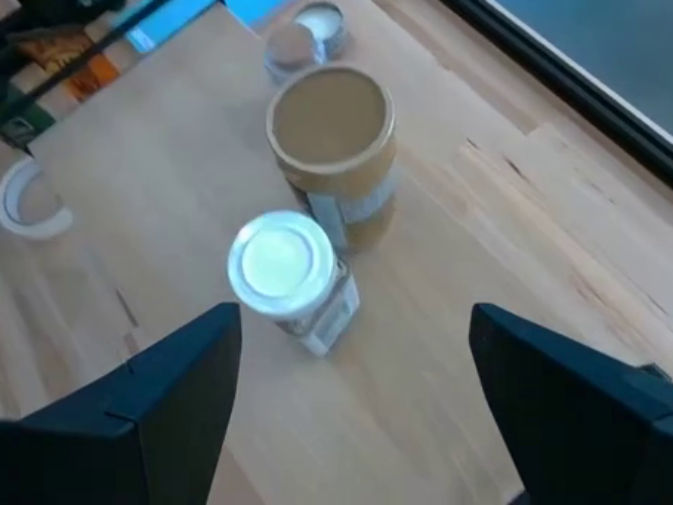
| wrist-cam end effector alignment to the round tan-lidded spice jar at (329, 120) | 0.004 metres left, 0.031 metres up |
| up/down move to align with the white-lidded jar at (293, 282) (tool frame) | 0.022 metres down |
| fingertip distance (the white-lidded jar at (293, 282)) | 0.074 metres |
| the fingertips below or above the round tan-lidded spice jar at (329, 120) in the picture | below |
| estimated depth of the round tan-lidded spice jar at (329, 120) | 0.212 metres |
